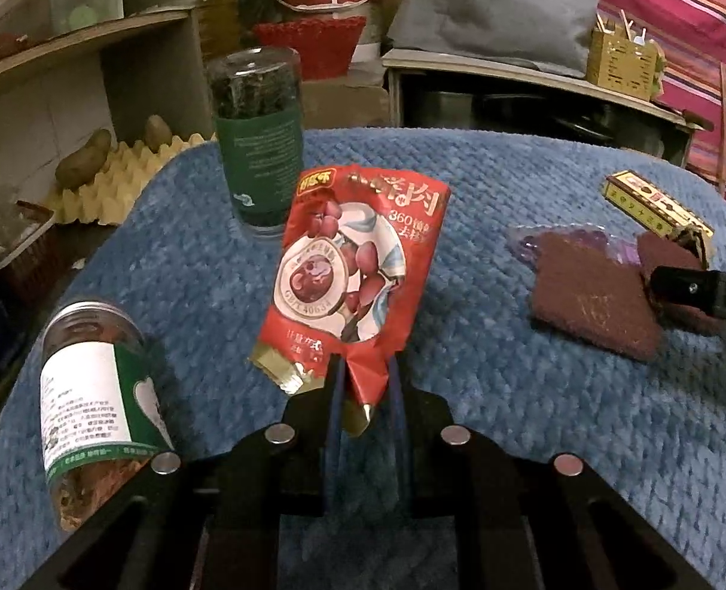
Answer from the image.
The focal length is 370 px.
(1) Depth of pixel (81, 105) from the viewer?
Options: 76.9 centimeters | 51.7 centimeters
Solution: 51.7 centimeters
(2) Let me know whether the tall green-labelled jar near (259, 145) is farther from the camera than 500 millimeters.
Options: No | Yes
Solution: No
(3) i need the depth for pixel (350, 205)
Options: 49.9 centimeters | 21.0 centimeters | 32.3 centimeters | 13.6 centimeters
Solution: 13.6 centimeters
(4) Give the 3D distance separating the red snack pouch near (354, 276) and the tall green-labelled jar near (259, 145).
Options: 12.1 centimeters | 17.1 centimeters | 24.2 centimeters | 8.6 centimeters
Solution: 12.1 centimeters
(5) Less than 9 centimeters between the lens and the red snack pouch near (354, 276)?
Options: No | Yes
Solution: No
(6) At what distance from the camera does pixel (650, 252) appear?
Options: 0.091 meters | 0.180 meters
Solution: 0.180 meters
